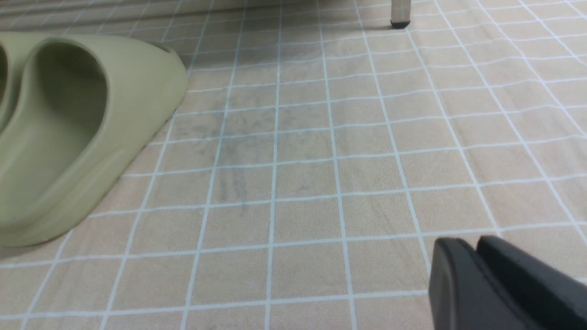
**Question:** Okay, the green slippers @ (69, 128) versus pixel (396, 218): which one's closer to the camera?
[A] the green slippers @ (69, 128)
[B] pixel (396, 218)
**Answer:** [B]

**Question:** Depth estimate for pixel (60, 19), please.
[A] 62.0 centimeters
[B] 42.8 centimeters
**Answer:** [A]

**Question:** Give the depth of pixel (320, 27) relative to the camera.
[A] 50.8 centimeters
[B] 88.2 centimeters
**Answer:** [A]

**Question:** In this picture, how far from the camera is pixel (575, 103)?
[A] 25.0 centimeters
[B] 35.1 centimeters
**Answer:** [B]

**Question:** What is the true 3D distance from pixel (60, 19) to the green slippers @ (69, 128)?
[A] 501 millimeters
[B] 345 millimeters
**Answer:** [B]

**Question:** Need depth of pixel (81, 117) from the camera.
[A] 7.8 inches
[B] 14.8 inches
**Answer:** [B]

